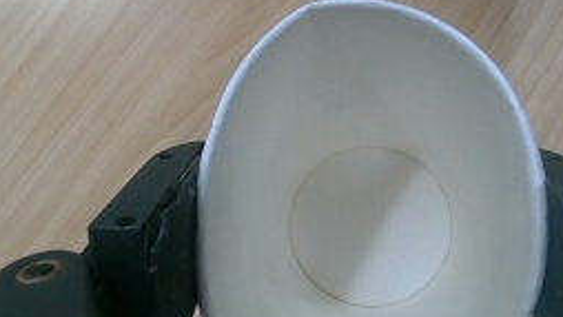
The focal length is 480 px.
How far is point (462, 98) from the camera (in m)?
0.099
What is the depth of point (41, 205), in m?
0.244
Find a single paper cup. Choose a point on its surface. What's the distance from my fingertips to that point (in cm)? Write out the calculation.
Where the fingertips would meet: pixel (368, 192), depth ≈ 11.2 cm
Single paper cup: pixel (371, 227), depth ≈ 12.3 cm
Ahead = object depth − fingertip depth = 12.3 − 11.2 = 1.1 cm
Right of the fingertips ≈ 0.2 cm
Down from the fingertips ≈ 0.9 cm
Total distance = √(ahead² + right² + down²) = √(1.1² + 0.2² + 0.9²) = 1.4 cm
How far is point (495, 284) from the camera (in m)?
0.096
